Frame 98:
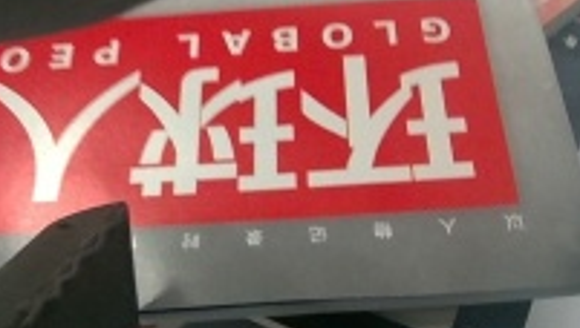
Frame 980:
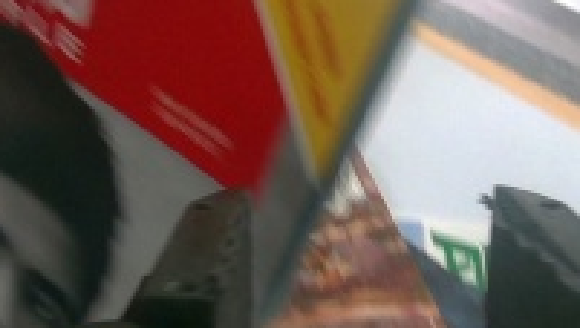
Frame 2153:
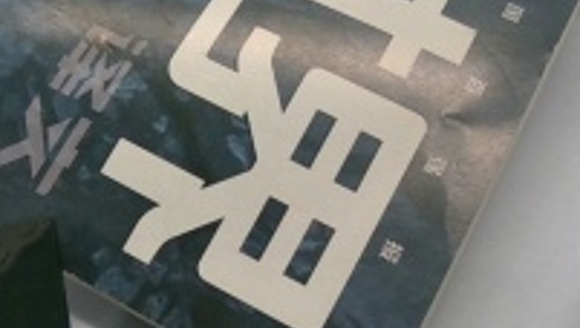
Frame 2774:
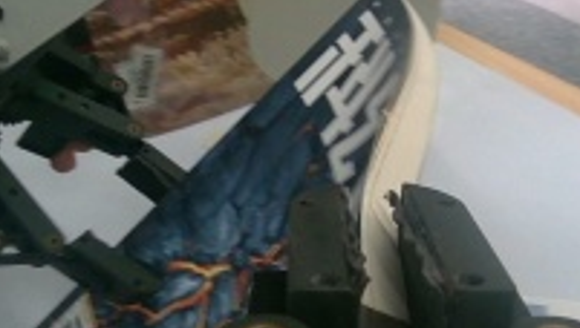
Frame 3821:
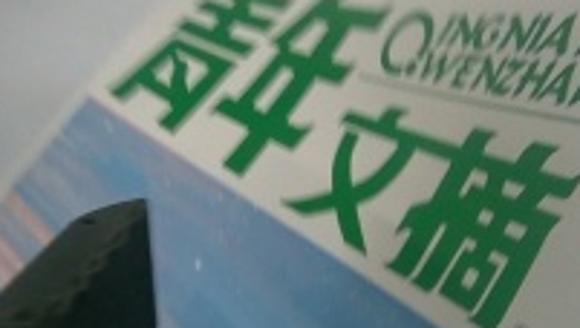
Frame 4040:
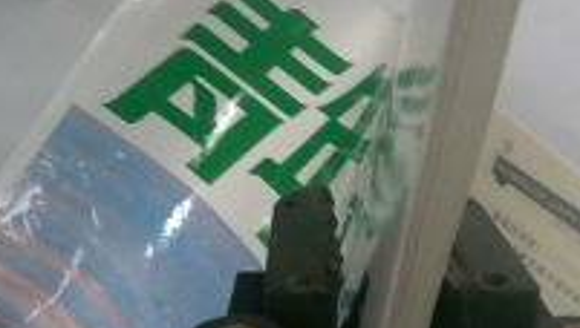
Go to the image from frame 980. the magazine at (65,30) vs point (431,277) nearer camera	the magazine at (65,30)
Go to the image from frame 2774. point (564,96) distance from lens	501 mm
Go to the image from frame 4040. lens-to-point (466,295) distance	74 mm
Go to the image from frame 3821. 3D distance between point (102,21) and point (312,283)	159 mm
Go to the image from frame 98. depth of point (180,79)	109 mm
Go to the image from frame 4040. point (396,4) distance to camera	304 mm
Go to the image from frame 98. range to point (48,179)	101 mm
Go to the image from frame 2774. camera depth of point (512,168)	426 mm
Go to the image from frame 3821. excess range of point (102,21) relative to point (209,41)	47 mm
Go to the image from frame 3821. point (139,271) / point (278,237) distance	69 mm
